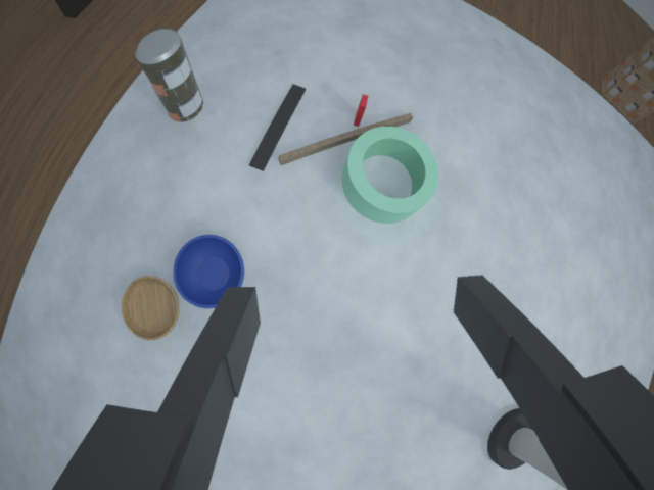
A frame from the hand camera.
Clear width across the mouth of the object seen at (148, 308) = 7.0 cm
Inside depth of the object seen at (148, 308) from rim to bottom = 1.4 cm
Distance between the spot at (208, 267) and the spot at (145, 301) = 9.0 cm
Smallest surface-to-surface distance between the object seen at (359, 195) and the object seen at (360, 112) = 3.0 cm
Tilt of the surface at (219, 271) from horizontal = 0°
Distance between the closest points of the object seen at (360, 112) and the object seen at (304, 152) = 0.8 cm
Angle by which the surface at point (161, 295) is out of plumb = 90°
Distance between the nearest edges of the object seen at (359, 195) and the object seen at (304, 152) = 1.3 cm
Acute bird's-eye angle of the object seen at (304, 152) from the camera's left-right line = 24°
